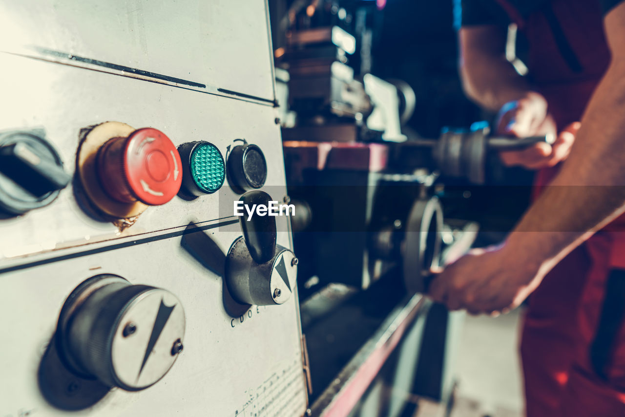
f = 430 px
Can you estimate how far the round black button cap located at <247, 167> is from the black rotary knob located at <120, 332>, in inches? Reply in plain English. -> It's about 5.4 inches.
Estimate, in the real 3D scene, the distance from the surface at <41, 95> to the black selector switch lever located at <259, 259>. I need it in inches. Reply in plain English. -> Estimated: 5.7 inches.
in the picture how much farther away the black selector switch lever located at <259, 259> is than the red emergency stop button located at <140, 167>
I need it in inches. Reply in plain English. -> 2.2 inches behind.
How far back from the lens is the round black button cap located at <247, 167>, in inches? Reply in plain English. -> Depth: 11.6 inches.
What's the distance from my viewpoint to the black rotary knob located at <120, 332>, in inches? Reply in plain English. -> 7.8 inches.
